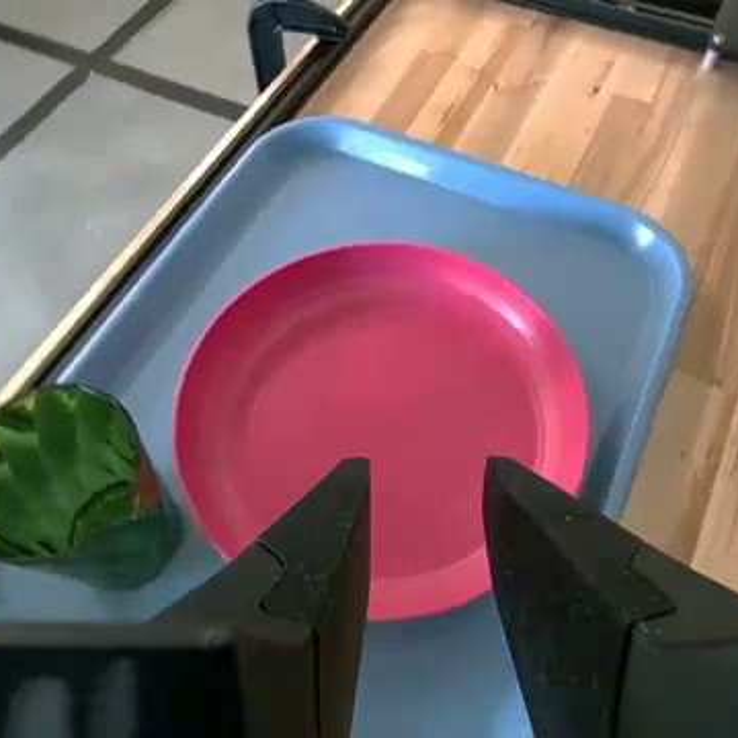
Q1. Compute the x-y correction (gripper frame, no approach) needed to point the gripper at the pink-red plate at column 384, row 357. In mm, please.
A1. Move the gripper 4 mm to the left and 88 mm down.

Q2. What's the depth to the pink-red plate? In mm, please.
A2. 454 mm, roughly.

